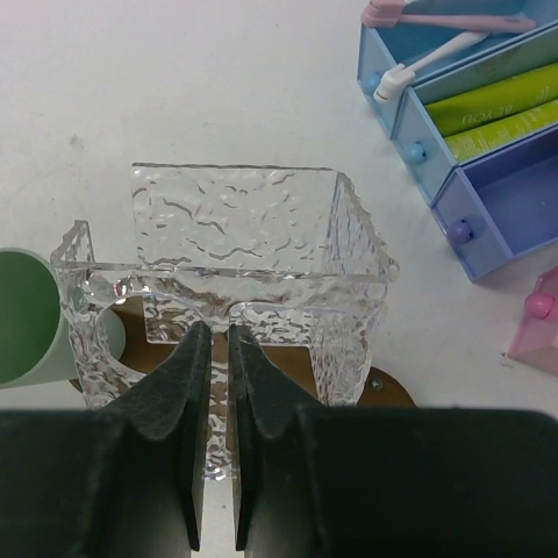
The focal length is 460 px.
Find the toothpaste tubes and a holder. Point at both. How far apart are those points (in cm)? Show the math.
Toothpaste tubes: pixel (514, 95), depth: about 37.5 cm
Holder: pixel (243, 227), depth: about 20.4 cm
Offset in the image plane: about 26.4 cm
Depth offset = 37.5 - 20.4 = 17.1 cm
Straight-line distance = sqrt(offset in the image plane^2 + depth offset^2) = sqrt(26.4^2 + 17.1^2) = 31.5 cm
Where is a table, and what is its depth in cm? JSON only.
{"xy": [34, 104], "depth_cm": 50.5}
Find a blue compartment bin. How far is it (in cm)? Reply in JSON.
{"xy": [527, 192], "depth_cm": 38.1}
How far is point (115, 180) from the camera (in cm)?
46.2
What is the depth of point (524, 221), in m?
0.377
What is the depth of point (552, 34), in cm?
34.8
